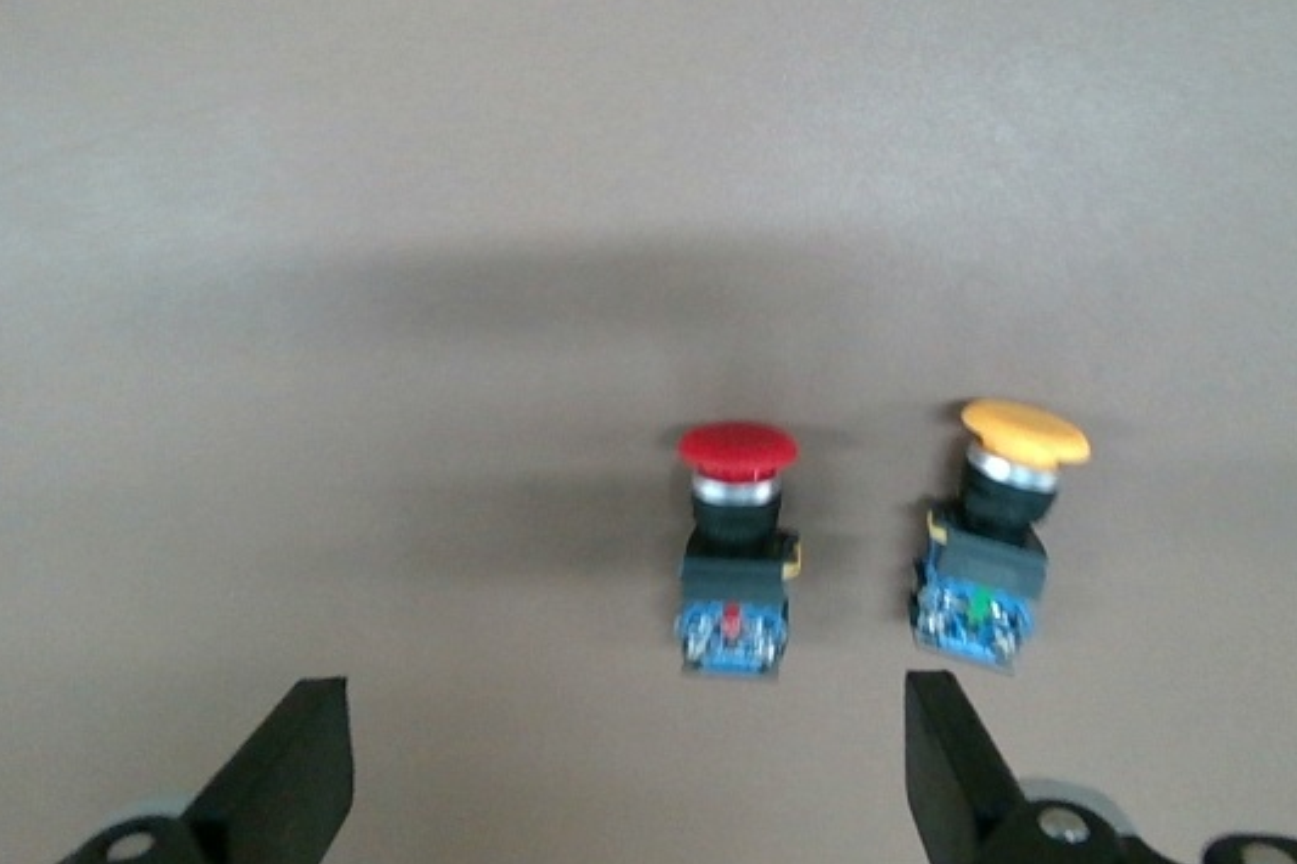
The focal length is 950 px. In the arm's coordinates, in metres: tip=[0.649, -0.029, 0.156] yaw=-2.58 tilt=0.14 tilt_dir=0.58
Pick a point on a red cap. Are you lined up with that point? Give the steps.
Red cap: at (736, 451)
Where the gripper would land: (710, 487)
Offset right in the image ≈ 0.008 m
Offset up in the image ≈ 0.011 m
Image right, in the arm's axes = (cos(yaw), sin(yaw)) = (cos(-2.58), sin(-2.58)) = (-0.846, -0.533)
Image up, in the arm's axes = (-sin(yaw), cos(yaw)) = (0.533, -0.846)
Move = offset right * image right + offset up * image up = 0.008 * (-0.846, -0.533) + 0.011 * (0.533, -0.846) = (-0.001, -0.014) m
New position = tip + move = (0.649, -0.029) + (-0.001, -0.014) = (0.648, -0.043) m
Distance to move = sqrt((-0.001)^2 + (-0.014)^2) = 0.014 m
Lined up (within 0.02 m)? 0.014 < 0.02, so yes
